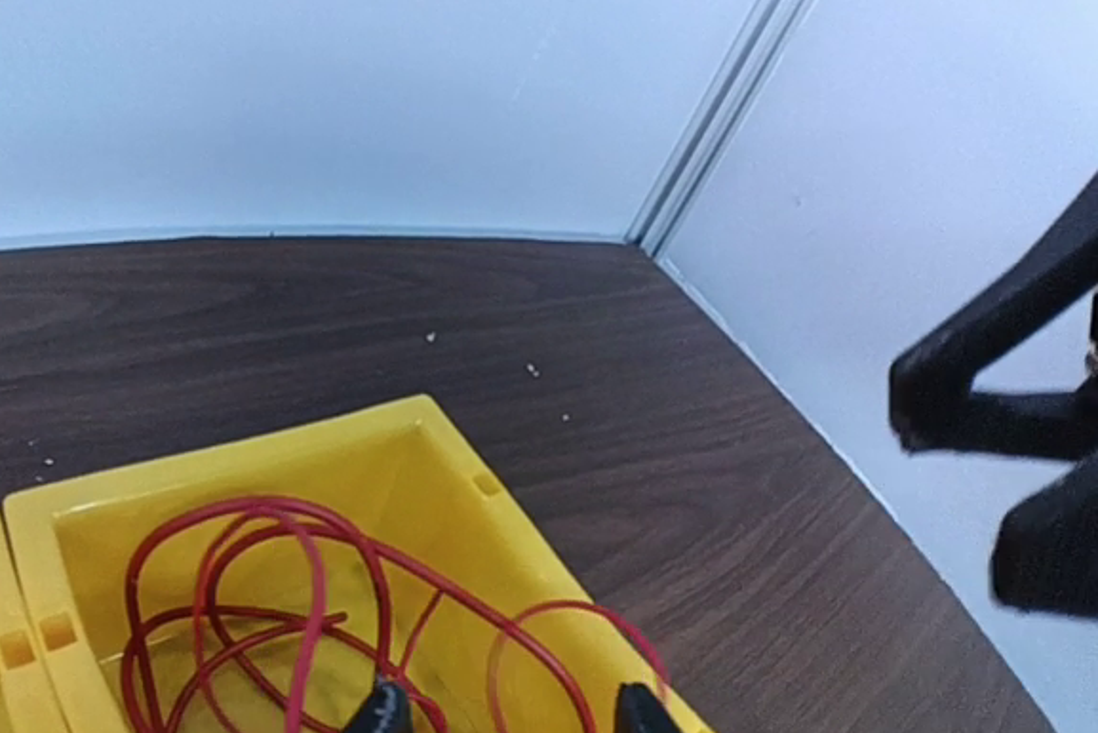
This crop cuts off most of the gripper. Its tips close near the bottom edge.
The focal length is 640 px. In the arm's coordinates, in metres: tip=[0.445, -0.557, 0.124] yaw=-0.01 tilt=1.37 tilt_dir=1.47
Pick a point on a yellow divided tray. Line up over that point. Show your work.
Yellow divided tray: at (394, 465)
Going straight down, the gripper lands: below the image
Offset right in the image ≈ -0.020 m
Offset up in the image ≈ 0.087 m
Image right, in the arm's axes = (cos(yaw), sin(yaw)) = (cos(-0.01), sin(-0.01)) = (1.000, -0.010)
Image up, in the arm's axes = (-sin(yaw), cos(yaw)) = (0.010, 1.000)
Move = offset right · image right + offset up · image up = -0.020 · (1.000, -0.010) + 0.087 · (0.010, 1.000) = (-0.019, 0.087) m
Target = tip + move = (0.445, -0.557) + (-0.019, 0.087) = (0.426, -0.470) m
Distance to move = √((-0.019)² + 0.087²) = 0.089 m
Lined up before the move (within 0.02 m)? 0.089 ≥ 0.02, so no
